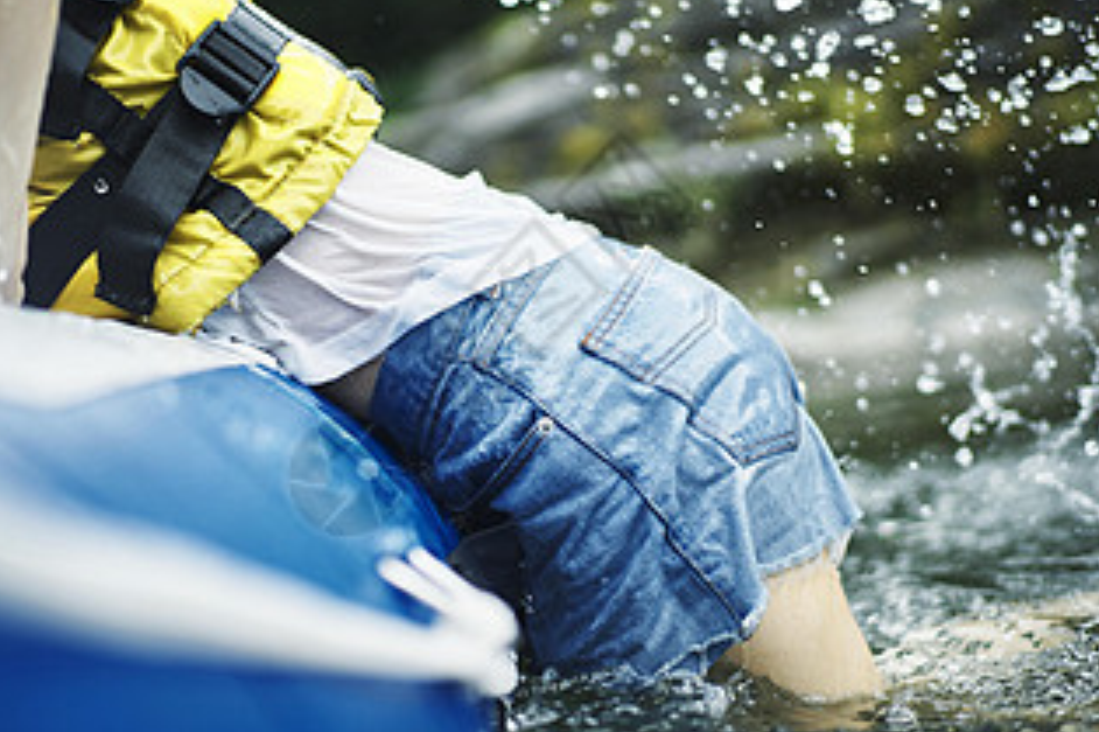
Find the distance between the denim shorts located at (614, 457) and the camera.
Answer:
I'd say 1.30 metres.
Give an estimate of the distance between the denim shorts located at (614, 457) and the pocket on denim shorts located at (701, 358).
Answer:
It's about 0.09 metres.
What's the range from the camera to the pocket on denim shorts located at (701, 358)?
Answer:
The depth is 1.34 metres.
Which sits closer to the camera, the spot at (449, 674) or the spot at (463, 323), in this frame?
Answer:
Going with the spot at (449, 674).
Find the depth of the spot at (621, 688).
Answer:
Somewhere near 1.34 metres.
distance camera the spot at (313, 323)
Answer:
1.32 metres, roughly.
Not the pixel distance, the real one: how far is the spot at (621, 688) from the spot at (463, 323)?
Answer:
Around 0.24 metres, point to point.
